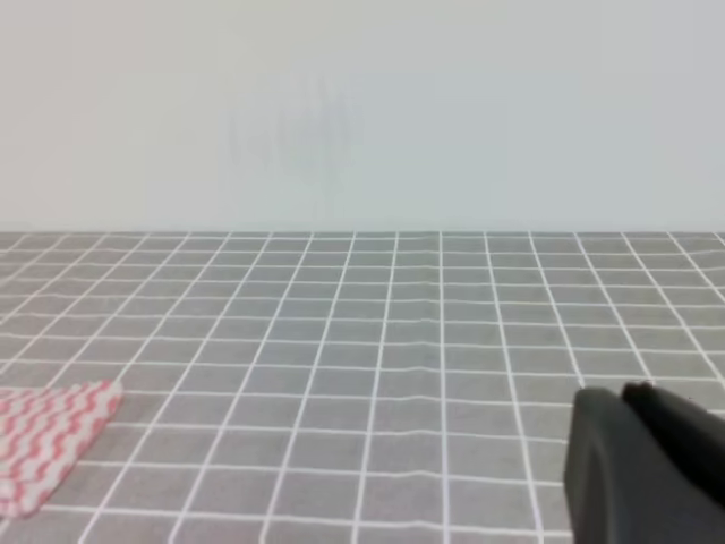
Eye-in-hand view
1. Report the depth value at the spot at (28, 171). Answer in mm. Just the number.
774
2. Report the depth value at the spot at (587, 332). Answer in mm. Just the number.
542
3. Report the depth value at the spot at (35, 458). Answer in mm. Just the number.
405
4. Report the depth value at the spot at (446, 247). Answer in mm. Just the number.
718
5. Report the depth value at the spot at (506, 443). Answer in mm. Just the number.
418
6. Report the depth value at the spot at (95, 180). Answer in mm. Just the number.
771
